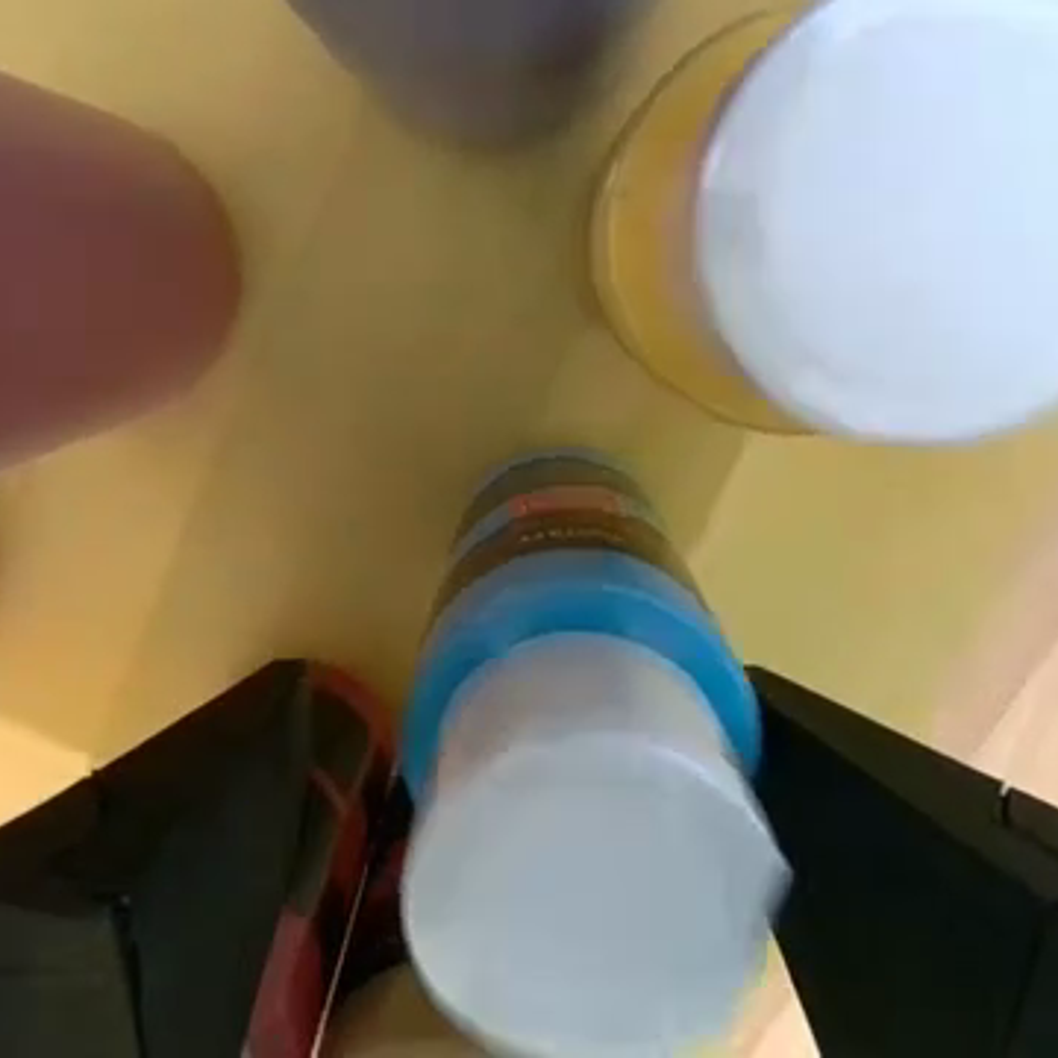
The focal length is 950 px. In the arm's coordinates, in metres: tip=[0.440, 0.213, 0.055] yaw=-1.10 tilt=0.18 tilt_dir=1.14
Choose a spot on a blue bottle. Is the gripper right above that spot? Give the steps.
Blue bottle: at (577, 733)
Where the gripper would land: (511, 704)
Error right in the image ≈ 0.005 m
Error up in the image ≈ 0.015 m, ignoring height (the point only appears below the landing spot because of the viewpoint)
Image right, in the arm's axes = (cos(yaw), sin(yaw)) = (cos(-1.10), sin(-1.10)) = (0.454, -0.891)
Image up, in the arm's axes = (-sin(yaw), cos(yaw)) = (0.891, 0.454)
Move = error right * image right + error up * image up = 0.005 * (0.454, -0.891) + 0.015 * (0.891, 0.454) = (0.016, 0.002) m
Target = tip + move = (0.440, 0.213) + (0.016, 0.002) = (0.456, 0.215) m
Distance to move = sqrt(0.016^2 + 0.002^2) = 0.016 m
Lined up (within 0.02 m)? 0.016 < 0.02, so yes
